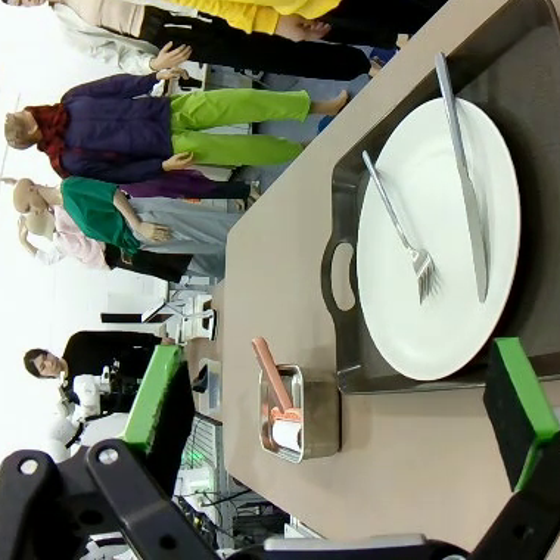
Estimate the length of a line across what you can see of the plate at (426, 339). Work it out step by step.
Real span ≈ 25.2 cm
Edges: (438, 99), (438, 378)
Span in pixels = 378 - 99 = 279 px
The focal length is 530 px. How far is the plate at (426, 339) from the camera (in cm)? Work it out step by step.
Distance from the camera = focal length * real span / span in pixels = 530 * 25.2 / 279 = 47.9 cm
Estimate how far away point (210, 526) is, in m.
1.834
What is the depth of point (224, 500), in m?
1.866
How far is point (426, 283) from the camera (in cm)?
48.8
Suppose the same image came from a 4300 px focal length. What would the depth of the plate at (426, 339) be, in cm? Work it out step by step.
Distance from the camera = focal length * real span / span in pixels = 4300 * 25.2 / 279 = 388.4 cm
